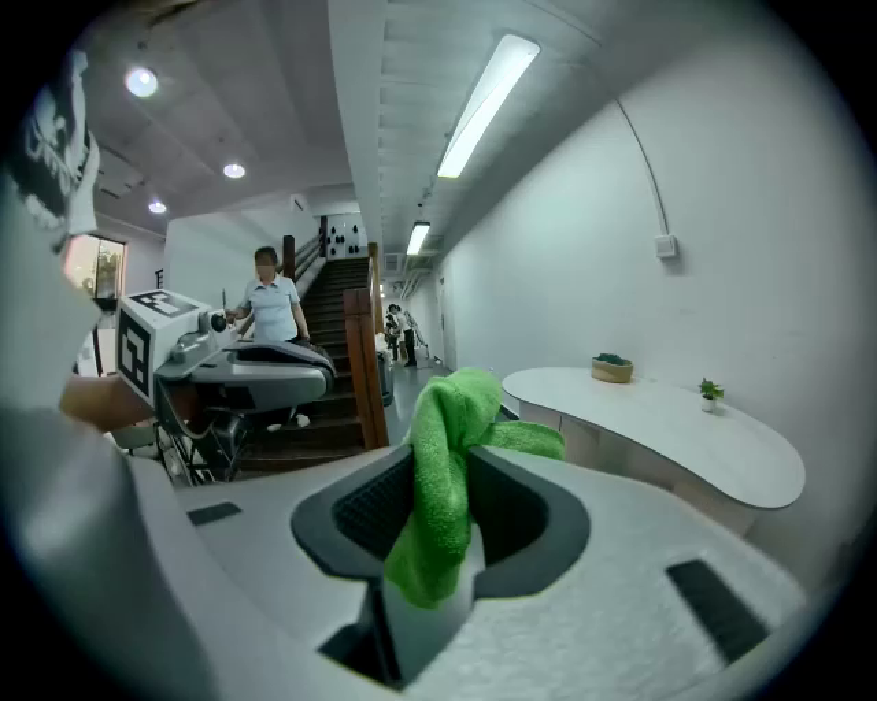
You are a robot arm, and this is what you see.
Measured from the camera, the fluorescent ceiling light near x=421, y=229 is 2535 millimeters away.
